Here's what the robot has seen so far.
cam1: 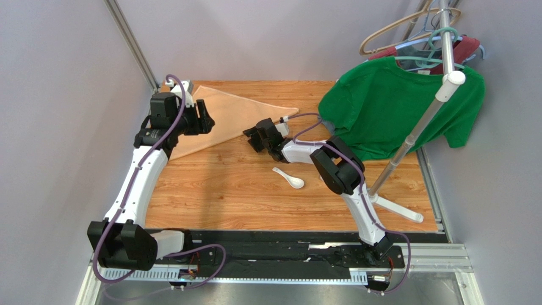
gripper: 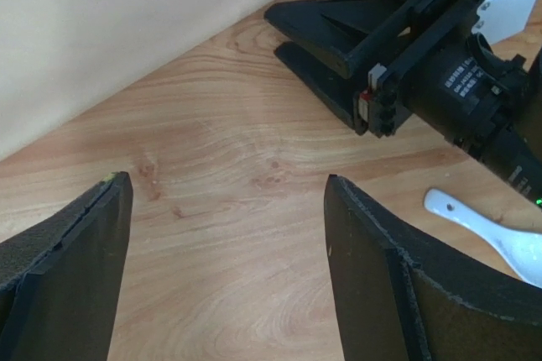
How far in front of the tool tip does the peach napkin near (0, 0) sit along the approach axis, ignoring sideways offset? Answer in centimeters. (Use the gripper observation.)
Looks like 20.8 centimetres.
